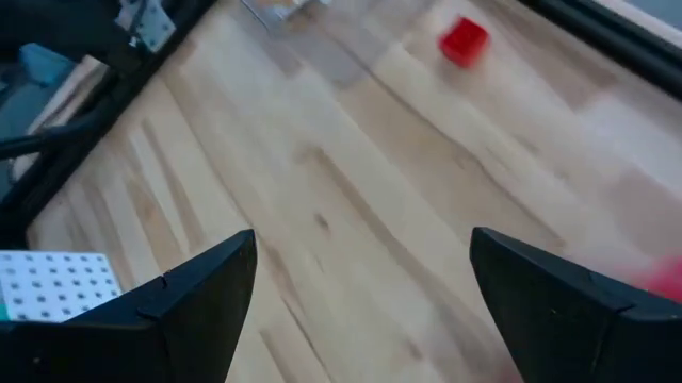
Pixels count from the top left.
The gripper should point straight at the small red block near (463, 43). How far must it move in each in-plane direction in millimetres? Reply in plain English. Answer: Slide 100 millimetres right and 71 millimetres up.
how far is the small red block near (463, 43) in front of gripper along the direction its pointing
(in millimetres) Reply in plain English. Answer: 237 millimetres ahead.
